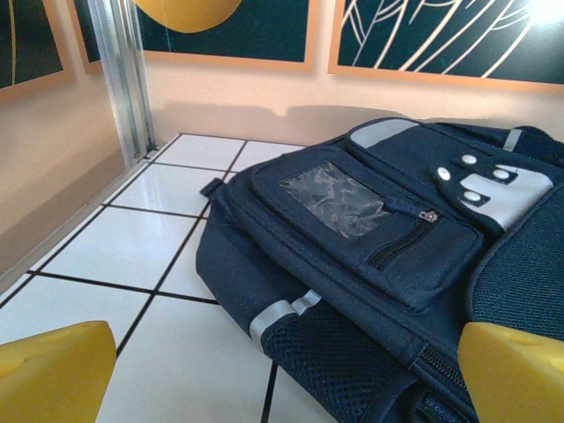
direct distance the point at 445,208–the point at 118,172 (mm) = 427
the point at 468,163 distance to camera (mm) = 352
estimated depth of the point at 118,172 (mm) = 497
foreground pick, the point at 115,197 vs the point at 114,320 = point at 114,320
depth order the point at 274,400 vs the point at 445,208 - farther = point at 445,208
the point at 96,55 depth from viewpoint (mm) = 424
